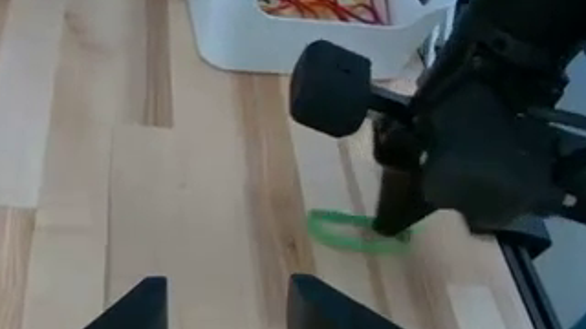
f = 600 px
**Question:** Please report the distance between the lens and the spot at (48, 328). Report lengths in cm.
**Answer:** Around 30.0 centimetres

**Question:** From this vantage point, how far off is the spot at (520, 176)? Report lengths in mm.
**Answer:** Around 295 millimetres

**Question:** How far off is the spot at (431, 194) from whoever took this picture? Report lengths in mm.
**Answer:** Around 310 millimetres

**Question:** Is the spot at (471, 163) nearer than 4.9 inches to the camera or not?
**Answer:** Nope

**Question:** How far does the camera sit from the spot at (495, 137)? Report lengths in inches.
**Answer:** Around 11.9 inches

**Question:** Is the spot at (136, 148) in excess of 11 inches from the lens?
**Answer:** Yep

